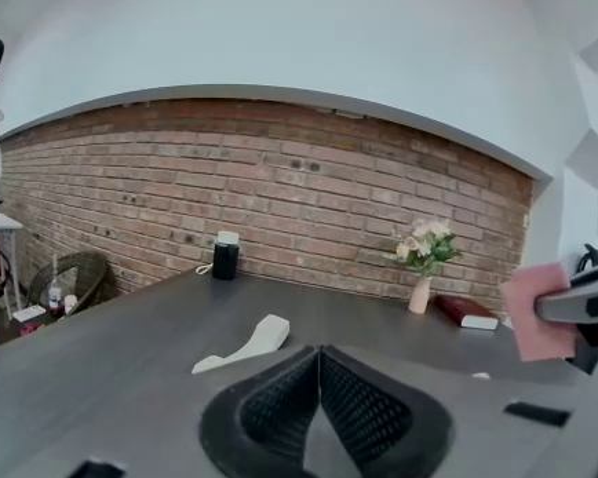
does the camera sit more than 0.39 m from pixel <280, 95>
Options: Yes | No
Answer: Yes
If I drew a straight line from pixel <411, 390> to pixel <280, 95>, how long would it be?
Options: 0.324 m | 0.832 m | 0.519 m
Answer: 0.832 m
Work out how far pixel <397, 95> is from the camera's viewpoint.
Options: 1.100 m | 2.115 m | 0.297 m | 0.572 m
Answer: 0.572 m
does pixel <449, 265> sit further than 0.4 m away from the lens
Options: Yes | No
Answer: Yes
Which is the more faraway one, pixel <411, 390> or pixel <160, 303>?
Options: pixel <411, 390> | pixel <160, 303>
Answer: pixel <160, 303>
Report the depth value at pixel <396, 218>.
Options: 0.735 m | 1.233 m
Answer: 0.735 m
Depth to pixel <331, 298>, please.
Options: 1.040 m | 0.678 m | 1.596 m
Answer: 0.678 m
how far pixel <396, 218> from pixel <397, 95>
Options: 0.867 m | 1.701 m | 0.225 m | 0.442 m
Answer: 0.442 m
